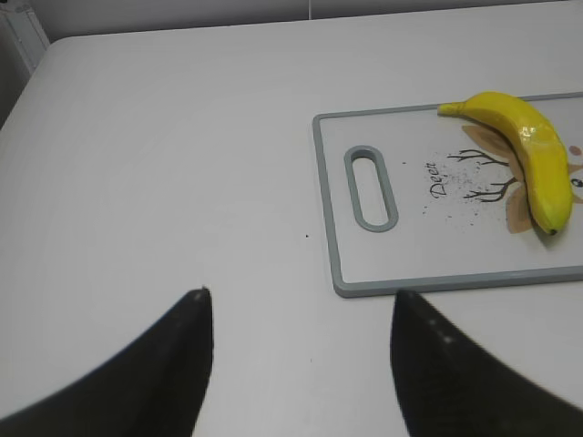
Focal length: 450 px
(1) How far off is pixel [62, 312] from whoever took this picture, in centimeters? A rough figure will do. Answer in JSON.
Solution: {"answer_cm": 38}
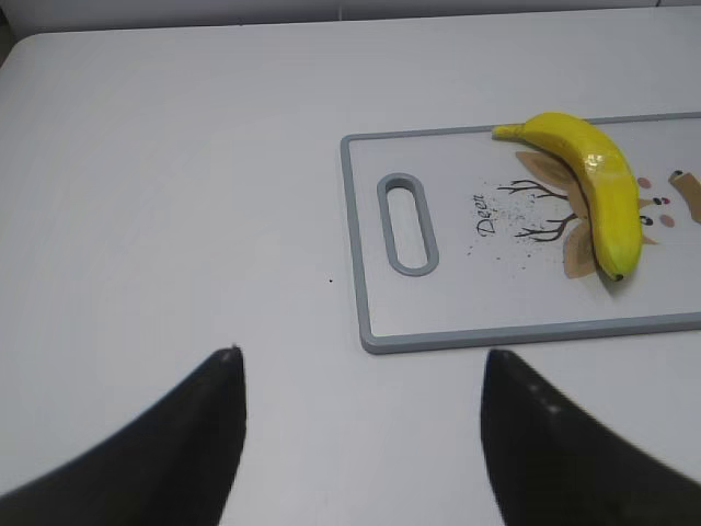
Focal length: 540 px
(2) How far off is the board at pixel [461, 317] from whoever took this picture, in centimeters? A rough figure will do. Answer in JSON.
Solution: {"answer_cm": 38}
